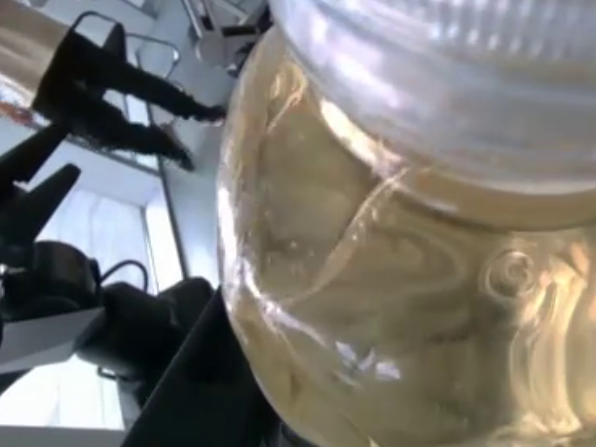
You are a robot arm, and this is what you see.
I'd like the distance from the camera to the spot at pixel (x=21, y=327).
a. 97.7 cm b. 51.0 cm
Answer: b
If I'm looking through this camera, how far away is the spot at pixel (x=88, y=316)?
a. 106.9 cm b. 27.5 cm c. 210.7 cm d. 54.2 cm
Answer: d
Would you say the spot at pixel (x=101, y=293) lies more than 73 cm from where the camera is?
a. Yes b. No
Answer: b
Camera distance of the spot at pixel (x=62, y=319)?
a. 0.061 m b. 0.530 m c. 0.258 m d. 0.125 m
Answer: b
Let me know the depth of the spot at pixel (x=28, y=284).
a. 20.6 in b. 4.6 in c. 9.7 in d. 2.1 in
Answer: a
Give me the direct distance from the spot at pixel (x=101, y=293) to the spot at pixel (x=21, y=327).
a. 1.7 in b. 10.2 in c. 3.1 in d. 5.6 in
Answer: c
